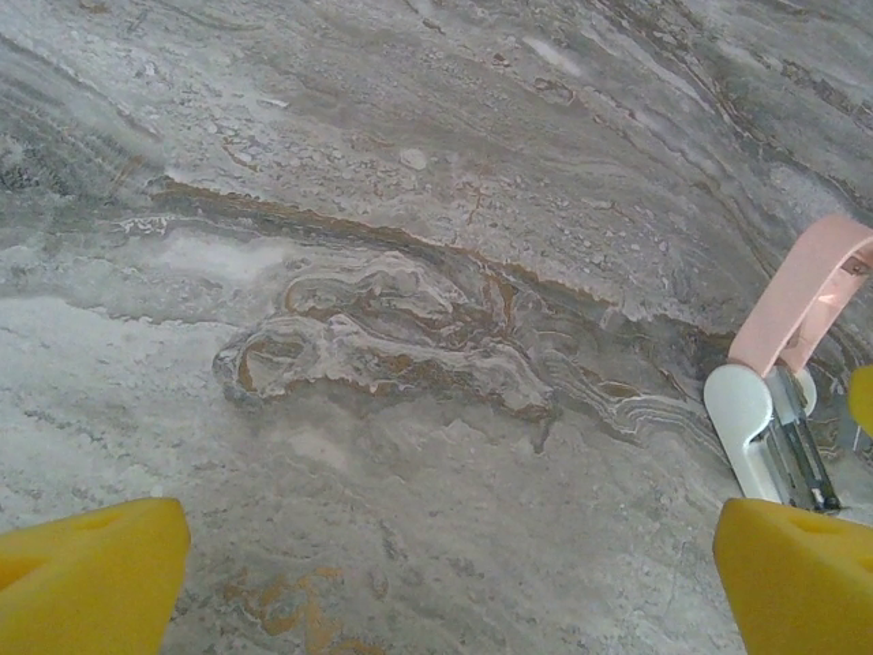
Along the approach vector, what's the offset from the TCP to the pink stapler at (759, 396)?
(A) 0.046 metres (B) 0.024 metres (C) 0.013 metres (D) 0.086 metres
(D) 0.086 metres
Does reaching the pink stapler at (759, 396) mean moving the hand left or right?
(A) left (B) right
(B) right
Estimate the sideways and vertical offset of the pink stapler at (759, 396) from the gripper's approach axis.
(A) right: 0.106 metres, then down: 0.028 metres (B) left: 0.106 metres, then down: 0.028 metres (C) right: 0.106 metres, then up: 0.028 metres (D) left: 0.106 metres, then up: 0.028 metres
(A) right: 0.106 metres, then down: 0.028 metres
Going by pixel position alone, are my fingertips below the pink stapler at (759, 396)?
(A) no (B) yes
(B) yes
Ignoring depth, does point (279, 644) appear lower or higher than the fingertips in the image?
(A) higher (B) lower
(B) lower
